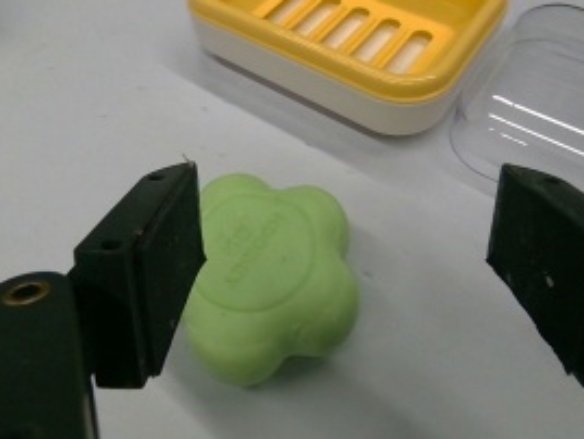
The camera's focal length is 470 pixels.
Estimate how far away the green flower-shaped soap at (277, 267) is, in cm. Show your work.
True span: about 5.8 cm
Opposite edges: (260, 383), (289, 187)
Span in the image = sqrt((289 - 260)^2 + (383 - 187)^2) = 198 px
Depth = focal length * true span / span in the image = 470 * 5.8 / 198 = 13.8 cm
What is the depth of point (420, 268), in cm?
16.9
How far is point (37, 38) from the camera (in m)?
0.255
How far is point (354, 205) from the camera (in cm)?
18.5
